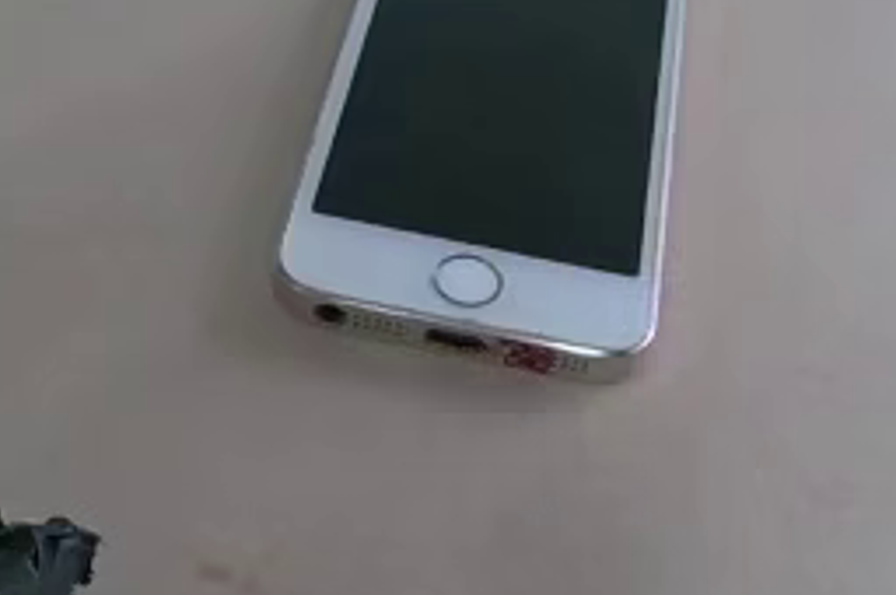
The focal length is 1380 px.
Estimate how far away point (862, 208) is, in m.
0.215
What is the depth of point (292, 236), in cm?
19.6
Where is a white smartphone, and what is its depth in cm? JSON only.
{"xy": [498, 110], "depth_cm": 21.5}
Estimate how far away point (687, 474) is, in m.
0.183
